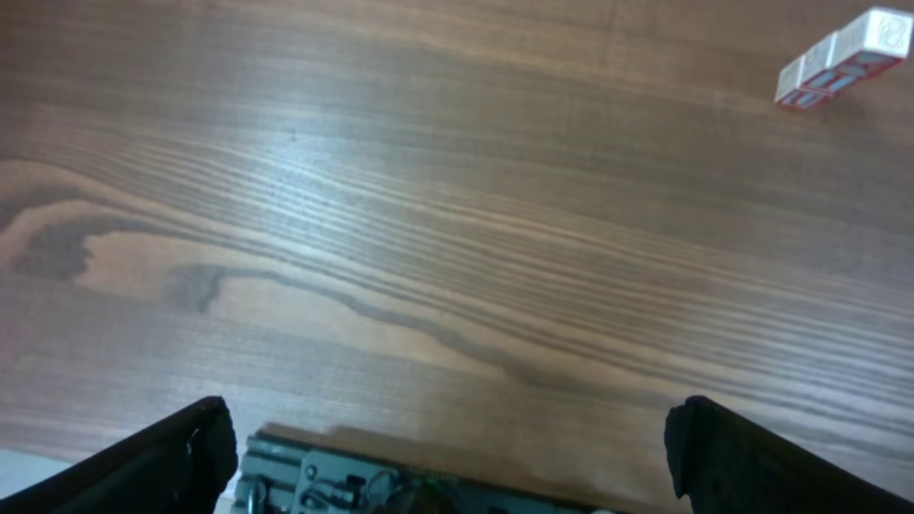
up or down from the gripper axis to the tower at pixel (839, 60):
up
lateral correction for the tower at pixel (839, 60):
0.280m right
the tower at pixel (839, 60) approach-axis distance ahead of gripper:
0.298m
